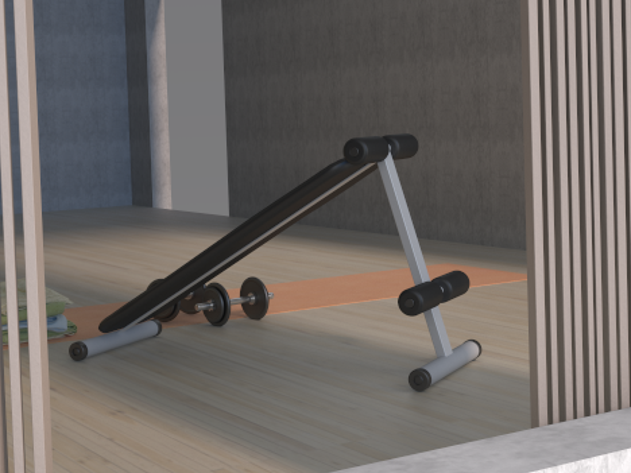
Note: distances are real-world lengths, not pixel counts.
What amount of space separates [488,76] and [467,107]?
26 cm

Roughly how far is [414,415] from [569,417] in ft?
3.55

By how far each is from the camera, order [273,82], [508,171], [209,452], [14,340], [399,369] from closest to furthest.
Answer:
1. [14,340]
2. [209,452]
3. [399,369]
4. [508,171]
5. [273,82]

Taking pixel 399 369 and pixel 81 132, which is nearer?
pixel 399 369

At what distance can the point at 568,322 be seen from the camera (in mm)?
2219

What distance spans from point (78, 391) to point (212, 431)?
67cm

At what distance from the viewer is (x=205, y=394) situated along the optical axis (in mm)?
3593

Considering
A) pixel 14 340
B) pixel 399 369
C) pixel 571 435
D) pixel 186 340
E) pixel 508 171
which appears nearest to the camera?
pixel 14 340

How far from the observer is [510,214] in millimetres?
6957

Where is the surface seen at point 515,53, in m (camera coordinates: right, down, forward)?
(1.13, -1.04, 6.79)

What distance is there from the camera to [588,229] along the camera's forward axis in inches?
87.9

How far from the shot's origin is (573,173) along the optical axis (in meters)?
2.21

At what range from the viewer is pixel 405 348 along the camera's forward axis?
420 centimetres

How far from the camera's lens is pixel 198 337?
4.49 meters

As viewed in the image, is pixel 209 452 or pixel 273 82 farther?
pixel 273 82

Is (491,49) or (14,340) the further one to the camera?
(491,49)

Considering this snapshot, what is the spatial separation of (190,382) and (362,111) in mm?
4564

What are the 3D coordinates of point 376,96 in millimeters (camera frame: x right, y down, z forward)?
(405, -930, 7919)

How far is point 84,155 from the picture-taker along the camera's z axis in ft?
36.1

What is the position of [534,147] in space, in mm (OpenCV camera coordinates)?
(389, -159, 2150)

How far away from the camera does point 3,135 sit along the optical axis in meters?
1.61

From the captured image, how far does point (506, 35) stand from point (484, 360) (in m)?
3.30

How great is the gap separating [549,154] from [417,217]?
5.51 m
